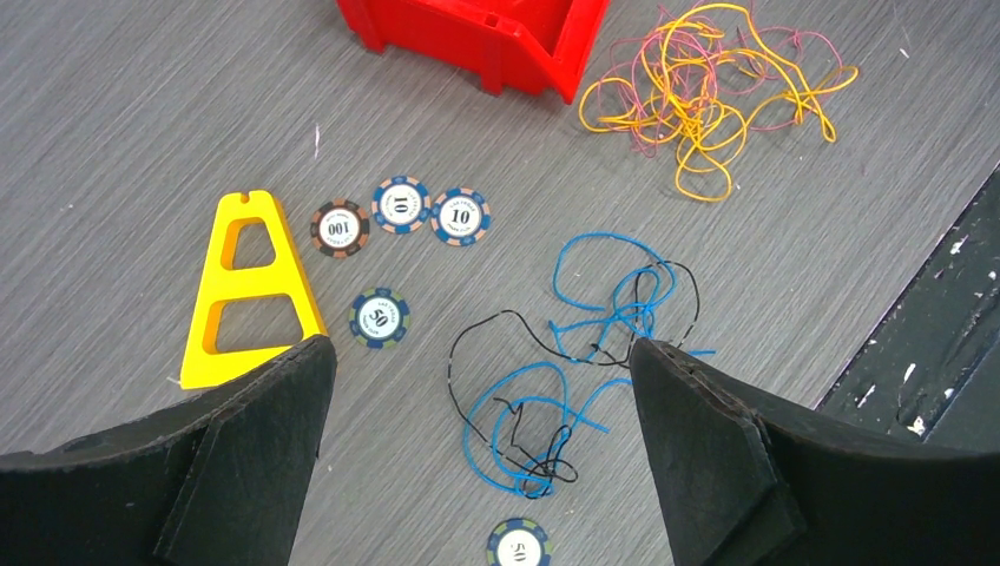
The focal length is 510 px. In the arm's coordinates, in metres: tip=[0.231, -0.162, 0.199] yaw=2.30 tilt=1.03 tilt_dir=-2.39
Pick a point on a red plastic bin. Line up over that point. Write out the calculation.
Red plastic bin: at (519, 41)
Spot straight below the gripper: (500, 359)
Error right in the picture ≈ 0.011 m
Error up in the picture ≈ 0.173 m
Picture right, in the arm's axes = (cos(yaw), sin(yaw)) = (cos(2.30), sin(2.30)) = (-0.666, 0.746)
Picture up, in the arm's axes = (-sin(yaw), cos(yaw)) = (-0.746, -0.666)
Move = error right × picture right + error up × picture up = 0.011 × (-0.666, 0.746) + 0.173 × (-0.746, -0.666) = (-0.136, -0.107) m
Target = tip + move = (0.231, -0.162) + (-0.136, -0.107) = (0.095, -0.269) m
Distance to move = √((-0.136)² + (-0.107)²) = 0.173 m
Lined up already (within 0.02 m)? 0.173 ≥ 0.02, so no
